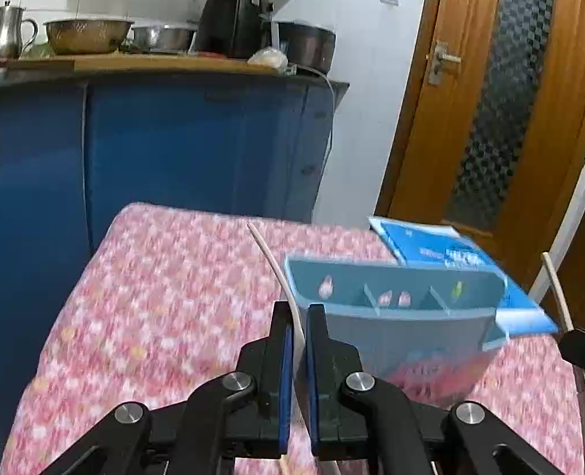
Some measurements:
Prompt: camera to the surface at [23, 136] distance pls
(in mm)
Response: 352

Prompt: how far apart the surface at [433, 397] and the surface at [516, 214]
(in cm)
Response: 138

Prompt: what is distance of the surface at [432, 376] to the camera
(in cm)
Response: 23

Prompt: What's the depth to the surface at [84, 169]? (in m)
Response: 0.48

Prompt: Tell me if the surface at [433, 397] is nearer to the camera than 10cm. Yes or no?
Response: no

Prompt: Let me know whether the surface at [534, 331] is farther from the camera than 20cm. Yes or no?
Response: yes

